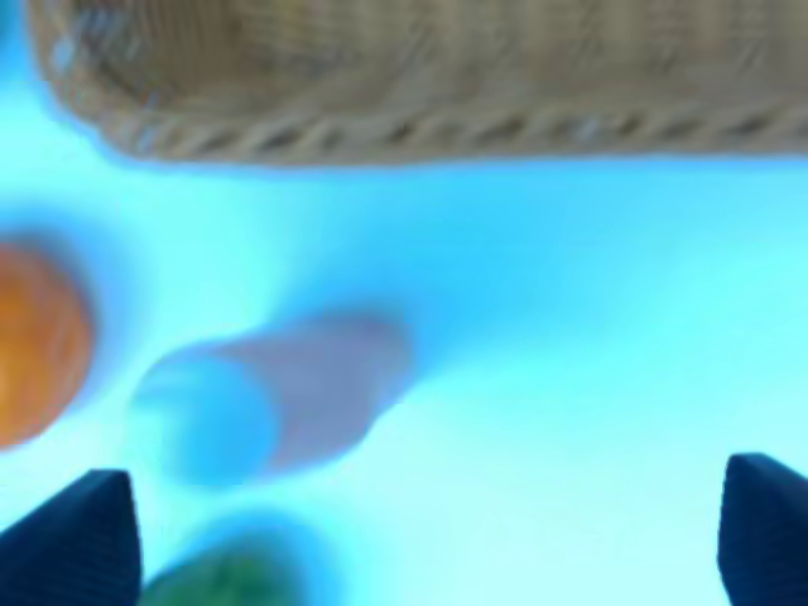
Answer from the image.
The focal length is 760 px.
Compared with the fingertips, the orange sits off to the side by 11.5 centimetres left.
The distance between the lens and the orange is 24.0 centimetres.
